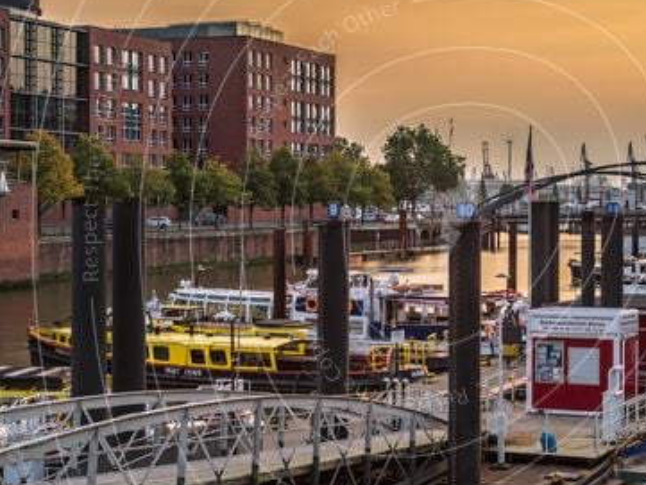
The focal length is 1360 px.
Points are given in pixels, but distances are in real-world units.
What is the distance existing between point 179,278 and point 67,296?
13.7 m

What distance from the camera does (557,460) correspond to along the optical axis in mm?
22241

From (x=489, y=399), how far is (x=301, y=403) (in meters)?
10.3

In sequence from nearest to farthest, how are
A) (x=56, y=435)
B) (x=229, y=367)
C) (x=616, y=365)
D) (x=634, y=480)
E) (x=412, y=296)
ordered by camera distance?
(x=56, y=435) → (x=634, y=480) → (x=616, y=365) → (x=229, y=367) → (x=412, y=296)

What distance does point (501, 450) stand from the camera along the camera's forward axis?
22.0 m

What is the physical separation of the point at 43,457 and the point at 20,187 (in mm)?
53684

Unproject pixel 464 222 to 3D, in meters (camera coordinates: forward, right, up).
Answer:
(19.53, 2.04, 0.28)

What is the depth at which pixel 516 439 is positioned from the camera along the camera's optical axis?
76.8ft

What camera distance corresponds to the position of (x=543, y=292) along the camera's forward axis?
28.2 m

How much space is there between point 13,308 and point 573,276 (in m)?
29.3

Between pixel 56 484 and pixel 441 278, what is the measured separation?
52401 millimetres

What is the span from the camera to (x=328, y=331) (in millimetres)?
21996

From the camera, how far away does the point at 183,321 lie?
40718 mm

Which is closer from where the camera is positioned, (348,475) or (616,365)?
(348,475)

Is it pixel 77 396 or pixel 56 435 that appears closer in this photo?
pixel 56 435

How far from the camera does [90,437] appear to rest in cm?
1437

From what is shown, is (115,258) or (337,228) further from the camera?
(337,228)

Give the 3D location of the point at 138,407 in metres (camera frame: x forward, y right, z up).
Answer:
(18.42, -2.44, -2.20)

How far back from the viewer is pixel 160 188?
80.0 meters

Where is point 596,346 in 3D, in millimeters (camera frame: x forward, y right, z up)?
(25210, 5149, -1956)

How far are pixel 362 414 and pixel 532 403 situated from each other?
692 centimetres

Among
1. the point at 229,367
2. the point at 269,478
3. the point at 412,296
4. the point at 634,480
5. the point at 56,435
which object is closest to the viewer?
the point at 56,435

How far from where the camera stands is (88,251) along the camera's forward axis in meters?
17.6
